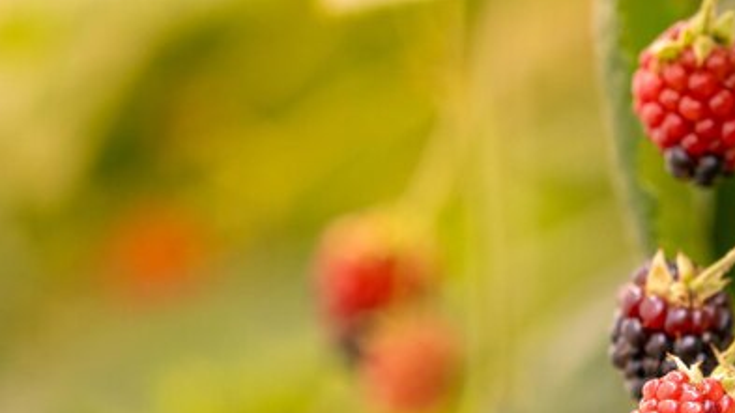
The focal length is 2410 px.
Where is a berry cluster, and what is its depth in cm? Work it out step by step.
Position in the image: (384, 313)
Edge pixels: (346, 217), (425, 410)
Size in pixels = √((425 - 346)² + (410 - 217)²) = 209 px
Actual size ≈ 4.3 cm
Distance = focal length · actual size / size in pixels = 2410 · 4.3 / 209 = 49.6 cm
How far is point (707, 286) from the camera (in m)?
0.311
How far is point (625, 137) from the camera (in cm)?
34.7
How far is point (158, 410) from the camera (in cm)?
68.5
